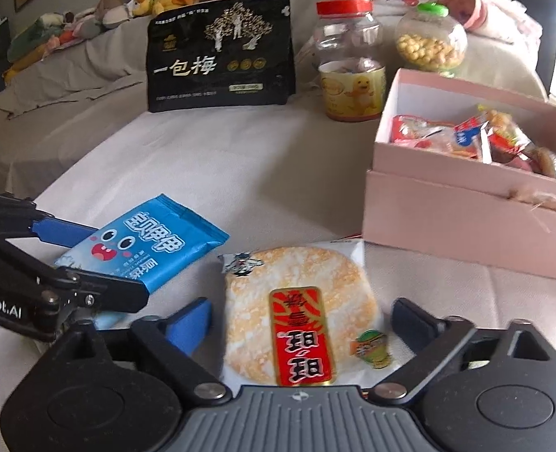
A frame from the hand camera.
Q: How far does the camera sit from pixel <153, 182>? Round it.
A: Approximately 28 cm.
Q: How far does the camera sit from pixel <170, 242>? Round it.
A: Approximately 19 cm.
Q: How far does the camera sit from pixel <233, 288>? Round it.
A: Approximately 15 cm.
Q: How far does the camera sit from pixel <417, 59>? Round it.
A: Approximately 28 cm.
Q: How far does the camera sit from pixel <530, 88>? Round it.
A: Approximately 27 cm.
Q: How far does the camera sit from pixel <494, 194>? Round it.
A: Approximately 13 cm.
